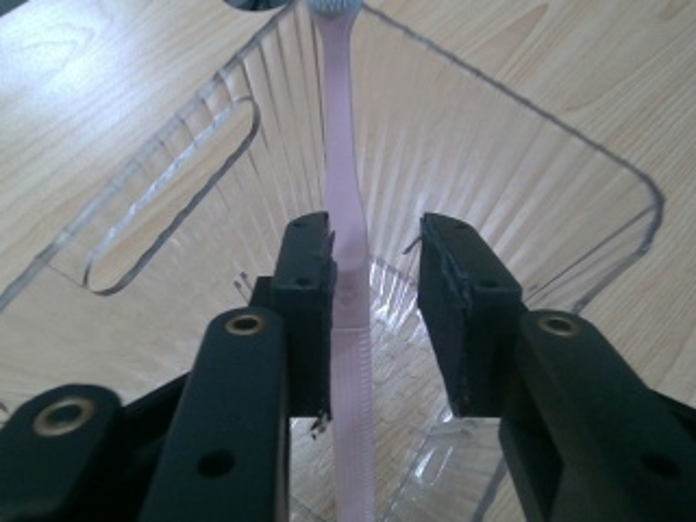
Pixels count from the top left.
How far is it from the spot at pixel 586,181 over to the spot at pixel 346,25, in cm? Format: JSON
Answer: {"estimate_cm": 7.6}
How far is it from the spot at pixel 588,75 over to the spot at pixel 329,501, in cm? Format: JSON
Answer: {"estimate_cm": 23.8}
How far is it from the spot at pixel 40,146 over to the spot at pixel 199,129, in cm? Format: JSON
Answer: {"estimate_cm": 7.7}
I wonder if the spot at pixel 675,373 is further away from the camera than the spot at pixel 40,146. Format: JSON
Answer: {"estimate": false}
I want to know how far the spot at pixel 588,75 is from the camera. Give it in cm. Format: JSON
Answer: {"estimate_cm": 24.5}
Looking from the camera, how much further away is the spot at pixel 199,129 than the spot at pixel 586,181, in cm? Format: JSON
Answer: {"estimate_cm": 10.2}
